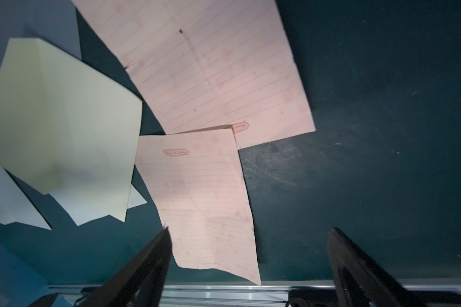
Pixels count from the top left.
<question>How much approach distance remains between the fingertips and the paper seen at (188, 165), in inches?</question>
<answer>4.1 in.</answer>
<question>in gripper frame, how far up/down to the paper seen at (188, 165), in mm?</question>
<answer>Down by 22 mm.</answer>
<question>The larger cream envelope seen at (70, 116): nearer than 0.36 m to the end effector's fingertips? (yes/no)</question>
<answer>Yes.</answer>
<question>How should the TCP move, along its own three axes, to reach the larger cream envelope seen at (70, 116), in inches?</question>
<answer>Left by 8.3 in, up by 0.9 in, forward by 5.3 in.</answer>
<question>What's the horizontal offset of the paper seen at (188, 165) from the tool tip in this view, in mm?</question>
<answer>Left by 67 mm.</answer>
